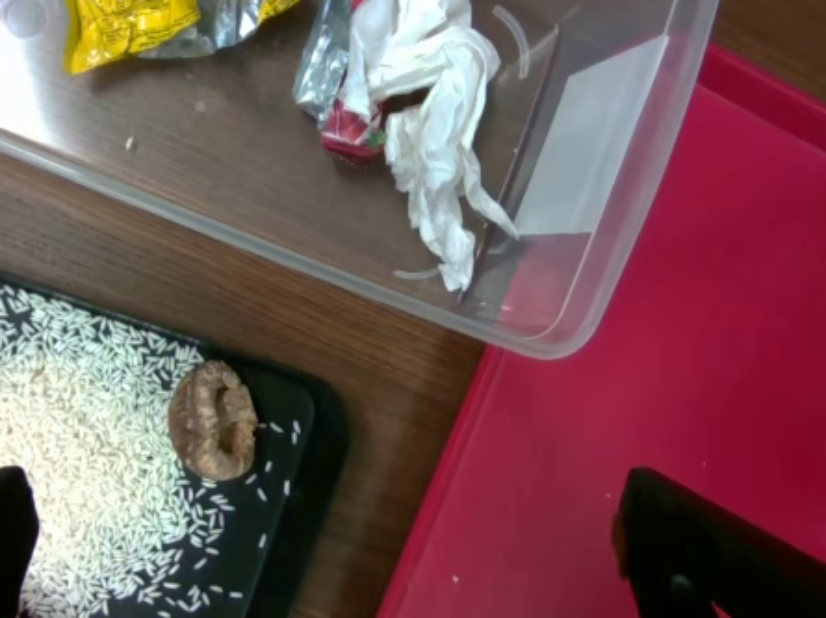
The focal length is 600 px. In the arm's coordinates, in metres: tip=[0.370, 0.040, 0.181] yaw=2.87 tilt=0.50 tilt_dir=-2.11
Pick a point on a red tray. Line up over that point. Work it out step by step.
Red tray: pixel (741, 385)
Going straight down, the gripper lands at: (270, 366)
Offset right in the image ≈ 0.253 m
Offset up in the image ≈ -0.014 m
Image right, in the arm's axes = (cos(yaw), sin(yaw)) = (cos(2.87), sin(2.87)) = (-0.963, 0.268)
Image up, in the arm's axes = (-sin(yaw), cos(yaw)) = (-0.268, -0.963)
Move = offset right · image right + offset up · image up = 0.253 · (-0.963, 0.268) + (-0.014) · (-0.268, -0.963) = (-0.240, 0.081) m
New position = tip + move = (0.370, 0.040) + (-0.240, 0.081) = (0.130, 0.121) m
Distance to move = √((-0.240)² + 0.081²) = 0.253 m
Lined up already (within 0.02 m)? 0.253 ≥ 0.02, so no
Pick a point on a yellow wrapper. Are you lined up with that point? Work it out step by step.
Yellow wrapper: pixel (130, 2)
Going straight down, the gripper lands at: (270, 366)
Offset right in the image ≈ -0.062 m
Offset up in the image ≈ 0.155 m
Image right, in the arm's axes = (cos(yaw), sin(yaw)) = (cos(2.87), sin(2.87)) = (-0.963, 0.268)
Image up, in the arm's axes = (-sin(yaw), cos(yaw)) = (-0.268, -0.963)
Move = offset right · image right + offset up · image up = -0.062 · (-0.963, 0.268) + 0.155 · (-0.268, -0.963) = (0.018, -0.166) m
New position = tip + move = (0.370, 0.040) + (0.018, -0.166) = (0.388, -0.126) m
Distance to move = √(0.018² + (-0.166)²) = 0.167 m
Lined up (within 0.02 m)? 0.167 ≥ 0.02, so no
